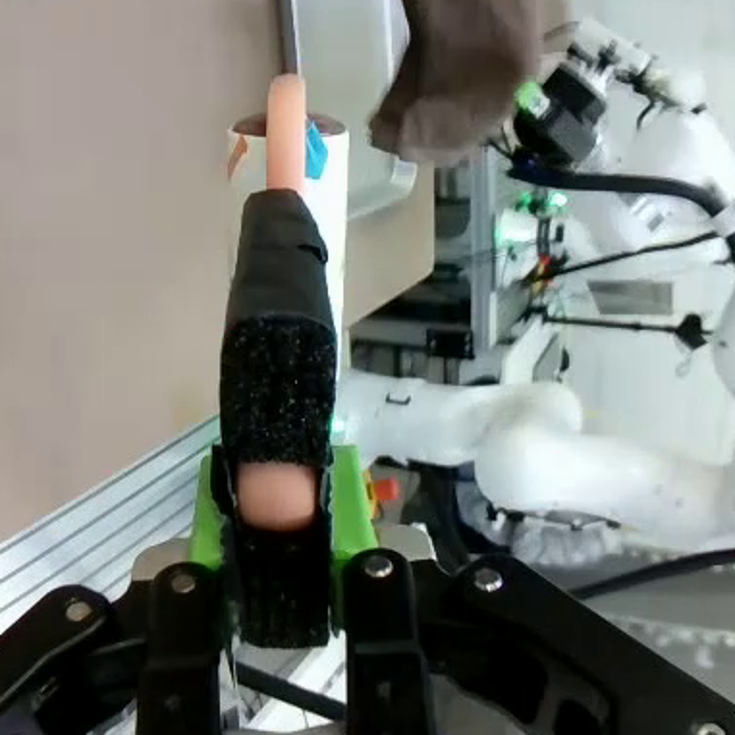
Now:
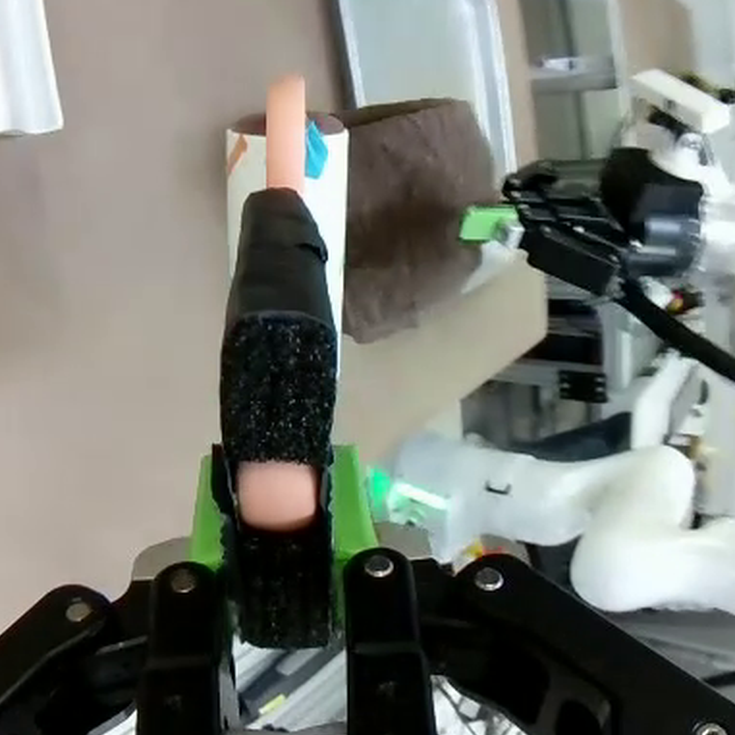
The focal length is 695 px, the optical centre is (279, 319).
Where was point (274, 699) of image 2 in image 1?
hidden
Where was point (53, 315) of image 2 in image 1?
[18, 172]
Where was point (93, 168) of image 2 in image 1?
[65, 36]
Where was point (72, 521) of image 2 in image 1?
[22, 392]
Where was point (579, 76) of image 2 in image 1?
hidden
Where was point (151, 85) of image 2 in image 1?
out of view
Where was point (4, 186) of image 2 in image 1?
out of view
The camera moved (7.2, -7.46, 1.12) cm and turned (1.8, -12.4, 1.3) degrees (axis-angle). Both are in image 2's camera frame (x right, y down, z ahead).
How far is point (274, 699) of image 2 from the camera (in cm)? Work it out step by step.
Same point in image 1: hidden, so can't triangulate
Depth ≈ 81.5 cm
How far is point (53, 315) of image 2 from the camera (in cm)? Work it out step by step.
Same point in image 1: (18, 172)
Lens distortion: too large to triangulate
Depth ≈ 43.5 cm
